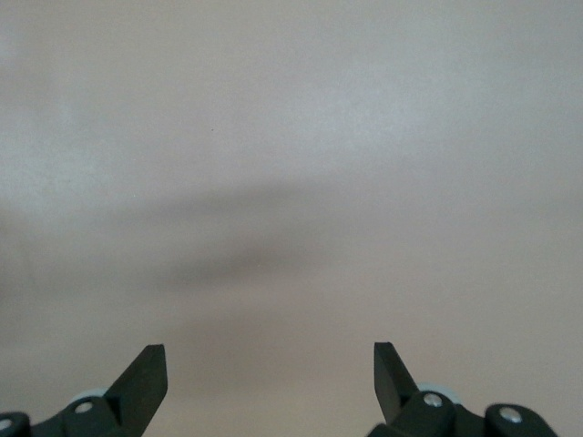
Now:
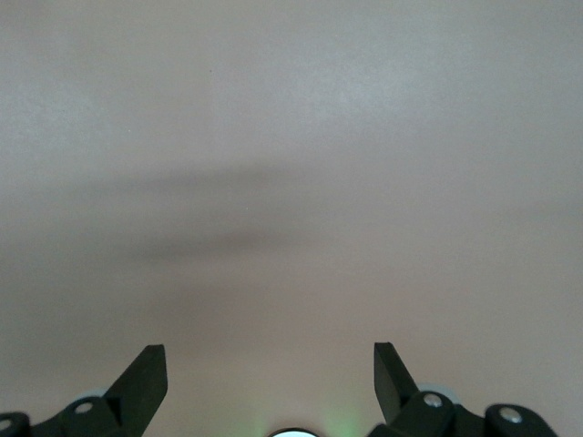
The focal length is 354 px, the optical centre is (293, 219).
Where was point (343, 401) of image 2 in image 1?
out of view
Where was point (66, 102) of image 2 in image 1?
[71, 173]
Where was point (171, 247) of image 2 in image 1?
[182, 310]
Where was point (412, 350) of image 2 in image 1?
hidden
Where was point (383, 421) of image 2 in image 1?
on the gripper
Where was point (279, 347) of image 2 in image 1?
[302, 410]
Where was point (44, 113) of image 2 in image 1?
[49, 185]
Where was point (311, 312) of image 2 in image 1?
[334, 371]
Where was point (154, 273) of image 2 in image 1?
[166, 339]
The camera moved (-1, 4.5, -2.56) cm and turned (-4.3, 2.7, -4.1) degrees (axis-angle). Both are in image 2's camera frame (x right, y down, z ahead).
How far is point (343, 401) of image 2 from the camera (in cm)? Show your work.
Match in image 1: out of view, so can't triangulate
Depth by eye: about 68.8 cm
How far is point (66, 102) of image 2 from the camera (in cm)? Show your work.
Match in image 1: (71, 173)
Lens distortion: small
Corrected for the turn = (71, 173) rotated by (4.3, -2.7, 4.1) degrees = (49, 127)
Shift in y = 127 - 102 = 25 px
Pixels from centre = 127 - 219 = -92 px
Depth = (focal length * move down - pixels from centre * move ahead) / shift = (354 * 4.5 - (-92) * (-2.56)) / 25 = (1593 - 235.52) / 25 = 1357.48 / 25 = 54.3 cm
